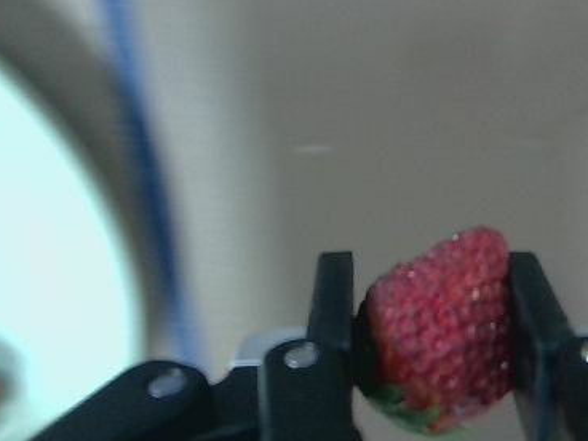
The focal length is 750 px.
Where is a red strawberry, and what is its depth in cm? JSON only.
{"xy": [432, 325], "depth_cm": 13.7}
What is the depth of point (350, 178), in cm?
21.4
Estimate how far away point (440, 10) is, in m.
0.195
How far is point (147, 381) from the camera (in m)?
0.105
